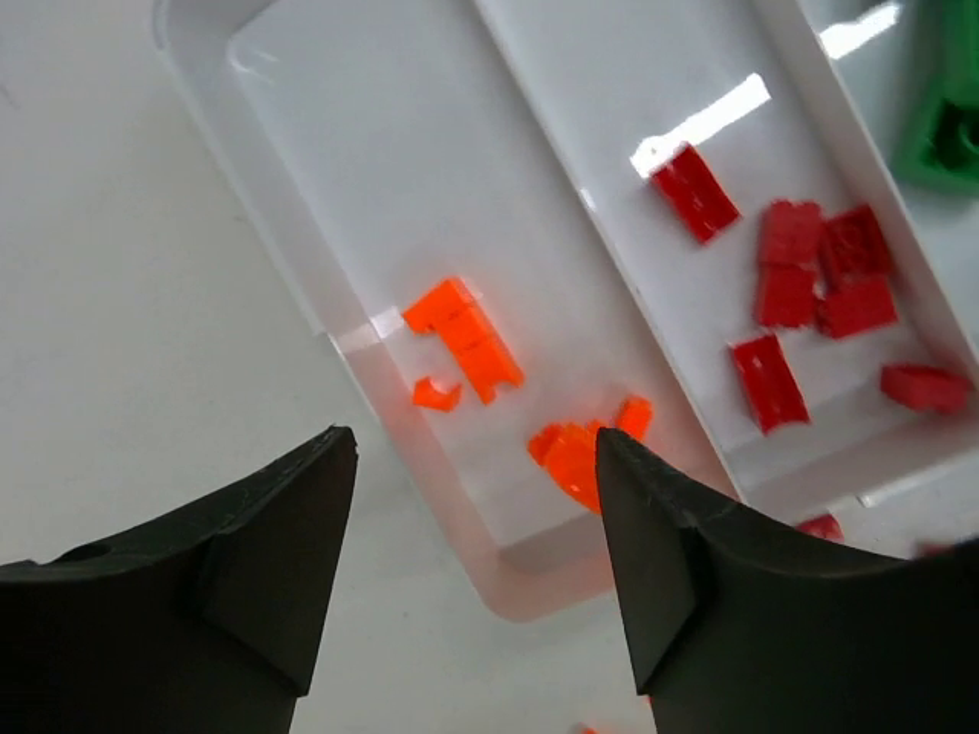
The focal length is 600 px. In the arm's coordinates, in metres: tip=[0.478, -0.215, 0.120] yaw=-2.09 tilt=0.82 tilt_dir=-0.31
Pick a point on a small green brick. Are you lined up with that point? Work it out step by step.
Small green brick: pixel (936, 156)
Spot straight below the gripper: (532, 393)
Error right in the picture ≈ 0.129 m
Error up in the picture ≈ 0.078 m
Picture right, in the arm's axes = (cos(yaw), sin(yaw)) = (cos(-2.09), sin(-2.09)) = (-0.496, -0.868)
Picture up, in the arm's axes = (-sin(yaw), cos(yaw)) = (0.868, -0.496)
Move = error right * picture right + error up * picture up = 0.129 * (-0.496, -0.868) + 0.078 * (0.868, -0.496) = (0.004, -0.151) m
Target = tip + move = (0.478, -0.215) + (0.004, -0.151) = (0.482, -0.366) m
Length of the move = sqrt(0.004^2 + (-0.151)^2) = 0.151 m
Lined up (within 0.02 m)? 0.151 >= 0.02, so no
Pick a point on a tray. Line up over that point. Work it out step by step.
Tray: pixel (406, 146)
Spot straight below the gripper: (532, 393)
Error right in the picture ≈ -0.048 m
Error up in the picture ≈ 0.098 m
Picture right, in the arm's axes = (cos(yaw), sin(yaw)) = (cos(-2.09), sin(-2.09)) = (-0.496, -0.868)
Picture up, in the arm's axes = (-sin(yaw), cos(yaw)) = (0.868, -0.496)
Move = error right * picture right + error up * picture up = -0.048 * (-0.496, -0.868) + 0.098 * (0.868, -0.496) = (0.109, -0.007) m
Target = tip + move = (0.478, -0.215) + (0.109, -0.007) = (0.587, -0.222) m
Length of the move = sqrt(0.109^2 + (-0.007)^2) = 0.109 m
Lined up before moving (within 0.02 m)? 0.109 >= 0.02, so no
